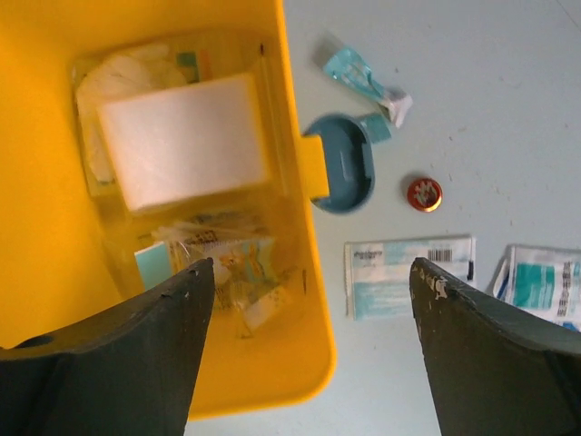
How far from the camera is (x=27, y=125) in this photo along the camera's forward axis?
24.3 centimetres

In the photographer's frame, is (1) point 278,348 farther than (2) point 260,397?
Yes

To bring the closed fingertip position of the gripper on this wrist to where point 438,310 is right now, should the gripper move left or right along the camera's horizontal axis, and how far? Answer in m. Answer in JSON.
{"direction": "right", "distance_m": 0.036}

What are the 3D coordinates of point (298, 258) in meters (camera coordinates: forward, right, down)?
(0.269, 0.006, 0.028)

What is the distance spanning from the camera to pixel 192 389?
0.126 m

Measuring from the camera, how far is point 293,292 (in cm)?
24.3

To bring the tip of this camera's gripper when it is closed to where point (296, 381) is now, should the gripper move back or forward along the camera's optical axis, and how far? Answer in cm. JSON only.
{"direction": "forward", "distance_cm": 4.0}

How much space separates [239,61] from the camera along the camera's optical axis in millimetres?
253

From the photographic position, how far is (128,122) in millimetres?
246

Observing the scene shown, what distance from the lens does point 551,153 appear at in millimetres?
294

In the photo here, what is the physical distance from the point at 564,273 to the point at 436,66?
194mm

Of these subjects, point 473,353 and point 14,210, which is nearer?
point 473,353

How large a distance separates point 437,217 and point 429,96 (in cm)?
9.3

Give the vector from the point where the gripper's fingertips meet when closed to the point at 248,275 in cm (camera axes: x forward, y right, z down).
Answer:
(11.5, -3.6, 1.9)

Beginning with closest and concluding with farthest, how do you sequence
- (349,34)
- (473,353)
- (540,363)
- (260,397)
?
(540,363) → (473,353) → (260,397) → (349,34)

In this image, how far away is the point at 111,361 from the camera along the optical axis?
7.7 centimetres

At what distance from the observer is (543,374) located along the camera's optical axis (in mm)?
60

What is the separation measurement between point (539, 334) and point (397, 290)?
0.765 ft

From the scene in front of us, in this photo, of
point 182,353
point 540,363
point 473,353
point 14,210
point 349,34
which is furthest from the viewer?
point 349,34

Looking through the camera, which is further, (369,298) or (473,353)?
(369,298)

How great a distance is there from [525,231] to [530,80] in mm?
118

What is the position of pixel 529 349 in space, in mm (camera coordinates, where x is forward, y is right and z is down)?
(65, 42, 23)

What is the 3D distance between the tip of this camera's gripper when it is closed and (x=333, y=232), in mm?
154

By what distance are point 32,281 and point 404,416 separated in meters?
0.282

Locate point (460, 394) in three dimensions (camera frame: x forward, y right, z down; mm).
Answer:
(97, 43, 45)

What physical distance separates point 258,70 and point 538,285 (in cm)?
26.7

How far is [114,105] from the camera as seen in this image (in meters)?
0.245
